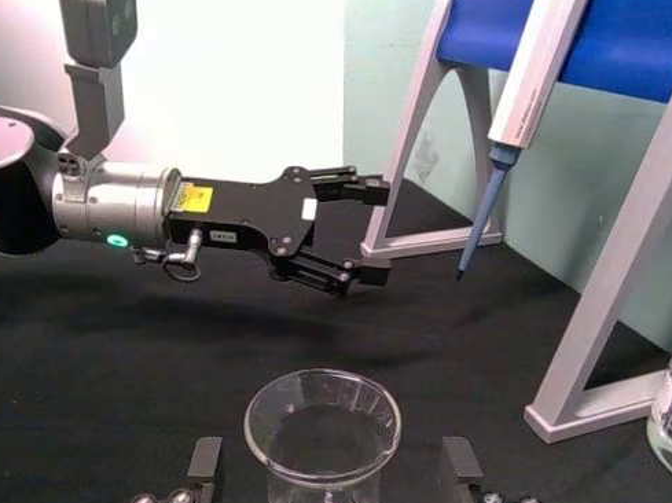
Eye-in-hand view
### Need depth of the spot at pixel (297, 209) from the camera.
36.2 cm

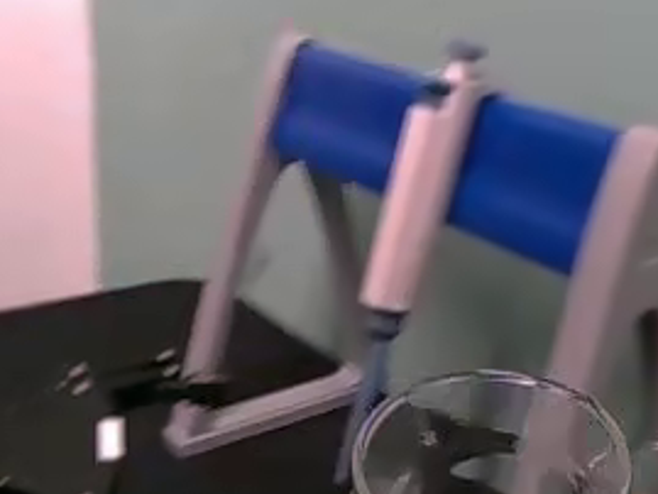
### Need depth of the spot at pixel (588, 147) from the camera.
41.7 cm

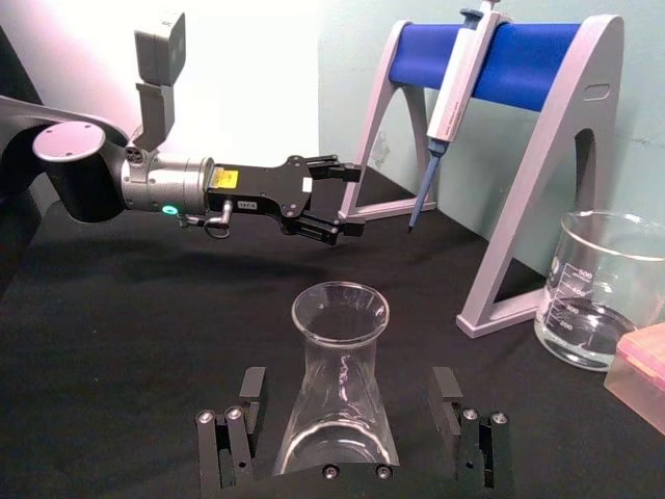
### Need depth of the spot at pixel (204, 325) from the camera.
40.3 cm

